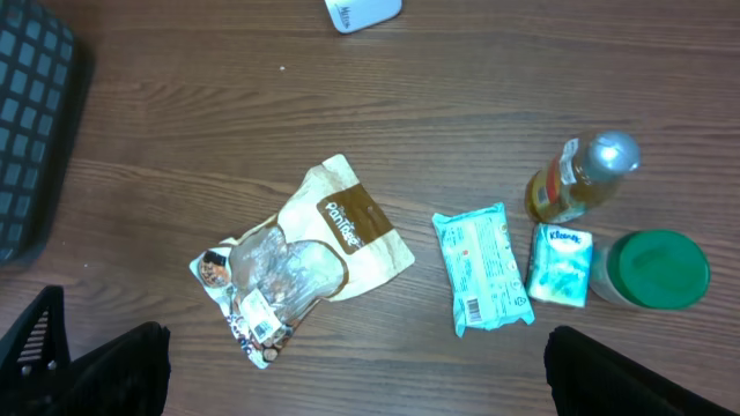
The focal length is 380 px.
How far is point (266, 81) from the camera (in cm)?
50.0
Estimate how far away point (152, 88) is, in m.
0.54
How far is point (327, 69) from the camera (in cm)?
48.5
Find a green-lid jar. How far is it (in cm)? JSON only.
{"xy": [656, 268], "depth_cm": 30.1}
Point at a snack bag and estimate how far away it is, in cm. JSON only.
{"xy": [306, 260], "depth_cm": 41.6}
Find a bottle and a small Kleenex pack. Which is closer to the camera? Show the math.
Bottle: pixel (578, 178), depth ≈ 27.8 cm
Small Kleenex pack: pixel (561, 266), depth ≈ 36.7 cm
Depths: 27.8 < 36.7
Closer to the camera: bottle
